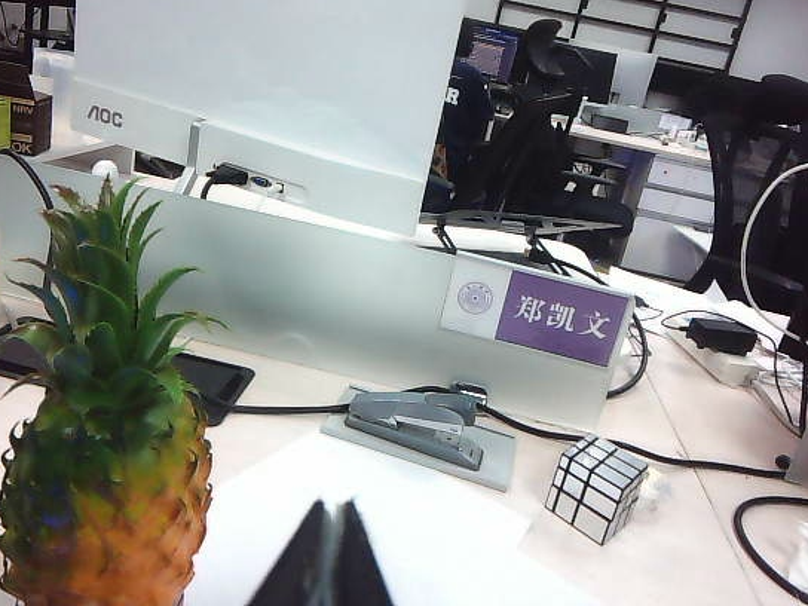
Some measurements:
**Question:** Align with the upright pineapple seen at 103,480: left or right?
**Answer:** Left

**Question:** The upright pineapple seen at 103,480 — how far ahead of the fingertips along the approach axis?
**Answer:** Approx. 13.8 cm

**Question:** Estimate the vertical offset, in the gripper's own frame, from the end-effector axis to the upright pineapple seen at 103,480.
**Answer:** Down: 16.4 cm

